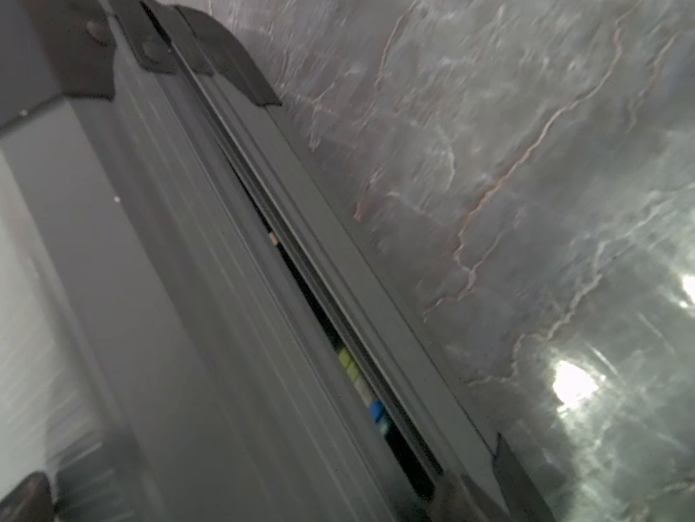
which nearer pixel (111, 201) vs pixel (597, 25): pixel (111, 201)
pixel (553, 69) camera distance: 134 millimetres
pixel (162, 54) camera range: 110 millimetres
